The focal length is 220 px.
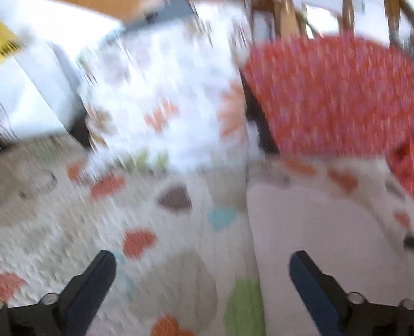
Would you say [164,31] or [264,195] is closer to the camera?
[264,195]

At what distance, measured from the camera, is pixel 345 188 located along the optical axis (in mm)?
426

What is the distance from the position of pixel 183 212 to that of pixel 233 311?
20.2 centimetres

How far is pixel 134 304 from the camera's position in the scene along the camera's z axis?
221 millimetres

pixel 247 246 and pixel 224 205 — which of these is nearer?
pixel 247 246

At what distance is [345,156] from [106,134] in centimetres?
67.3

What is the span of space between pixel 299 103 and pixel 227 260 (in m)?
0.45

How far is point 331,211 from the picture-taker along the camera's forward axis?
312 mm

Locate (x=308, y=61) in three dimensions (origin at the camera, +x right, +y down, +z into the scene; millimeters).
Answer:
(262, -283, 471)

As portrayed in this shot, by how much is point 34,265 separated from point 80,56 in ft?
1.92

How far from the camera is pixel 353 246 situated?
0.773 ft

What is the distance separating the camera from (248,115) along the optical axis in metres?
0.55

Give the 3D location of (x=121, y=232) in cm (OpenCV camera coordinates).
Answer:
(-14.6, 10.6, 33.6)

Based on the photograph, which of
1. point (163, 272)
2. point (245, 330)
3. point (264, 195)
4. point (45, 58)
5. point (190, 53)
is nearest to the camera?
point (245, 330)

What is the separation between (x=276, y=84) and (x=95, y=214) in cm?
51.6

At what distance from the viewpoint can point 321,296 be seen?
64 millimetres

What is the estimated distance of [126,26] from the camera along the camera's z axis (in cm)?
53.5

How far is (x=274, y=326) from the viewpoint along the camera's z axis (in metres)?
0.17

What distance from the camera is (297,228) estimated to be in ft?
0.93

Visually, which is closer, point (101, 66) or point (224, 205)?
point (224, 205)

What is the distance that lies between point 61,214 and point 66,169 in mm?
188

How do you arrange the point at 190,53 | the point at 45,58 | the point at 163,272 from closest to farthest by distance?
the point at 163,272 → the point at 190,53 → the point at 45,58

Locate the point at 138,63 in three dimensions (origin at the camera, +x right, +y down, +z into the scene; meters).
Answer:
(-0.162, -0.256, 0.465)
